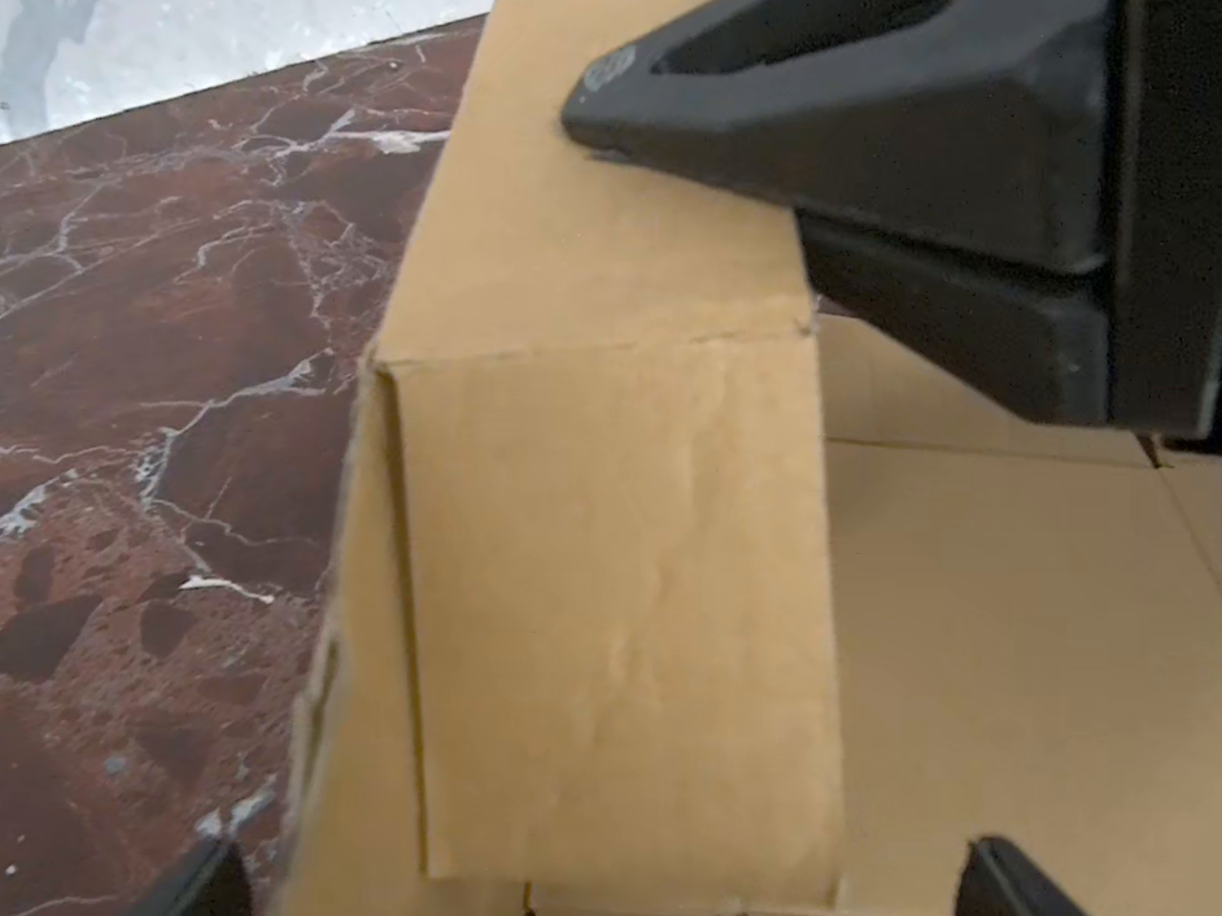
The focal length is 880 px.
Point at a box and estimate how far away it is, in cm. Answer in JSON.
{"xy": [1220, 744], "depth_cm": 23.4}
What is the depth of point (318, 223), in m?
0.38
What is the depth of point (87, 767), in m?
0.21
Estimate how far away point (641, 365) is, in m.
0.09
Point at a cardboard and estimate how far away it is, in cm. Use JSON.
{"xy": [597, 344], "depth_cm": 9.3}
